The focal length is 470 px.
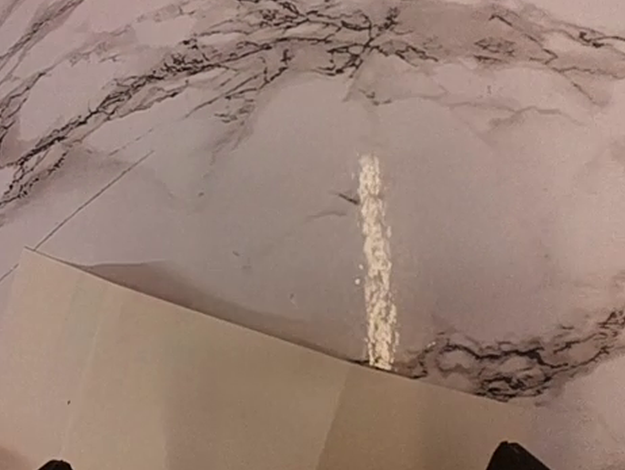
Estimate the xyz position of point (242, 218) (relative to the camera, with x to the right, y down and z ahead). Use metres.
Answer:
(-0.023, -0.005, 0.151)

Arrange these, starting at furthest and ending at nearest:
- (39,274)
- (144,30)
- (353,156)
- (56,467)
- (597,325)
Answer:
(144,30)
(39,274)
(353,156)
(597,325)
(56,467)

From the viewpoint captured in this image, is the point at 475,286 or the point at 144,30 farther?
the point at 144,30

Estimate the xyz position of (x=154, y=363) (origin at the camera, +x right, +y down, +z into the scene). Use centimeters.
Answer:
(-5.2, 4.3, 14.5)

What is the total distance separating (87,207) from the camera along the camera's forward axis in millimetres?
171

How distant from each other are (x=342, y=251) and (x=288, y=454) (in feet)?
0.20

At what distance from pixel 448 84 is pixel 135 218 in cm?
11.9

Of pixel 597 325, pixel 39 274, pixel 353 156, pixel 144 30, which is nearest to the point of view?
pixel 597 325

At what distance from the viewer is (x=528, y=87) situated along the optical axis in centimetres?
13.8

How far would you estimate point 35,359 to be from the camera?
0.519ft

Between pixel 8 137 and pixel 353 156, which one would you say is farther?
pixel 8 137

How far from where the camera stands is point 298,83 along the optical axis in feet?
0.53

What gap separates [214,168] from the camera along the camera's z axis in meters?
0.16

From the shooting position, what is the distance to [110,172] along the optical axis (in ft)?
0.56

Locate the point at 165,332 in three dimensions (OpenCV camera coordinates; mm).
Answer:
(-48, 32, 147)

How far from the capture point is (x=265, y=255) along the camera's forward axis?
0.476 ft

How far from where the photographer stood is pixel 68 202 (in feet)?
0.57

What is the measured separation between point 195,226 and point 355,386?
0.07 metres

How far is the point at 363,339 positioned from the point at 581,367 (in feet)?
0.21

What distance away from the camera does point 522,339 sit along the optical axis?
11.9cm

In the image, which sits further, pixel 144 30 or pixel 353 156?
pixel 144 30

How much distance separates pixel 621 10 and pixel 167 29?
0.618 ft

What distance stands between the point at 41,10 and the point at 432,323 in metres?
0.27
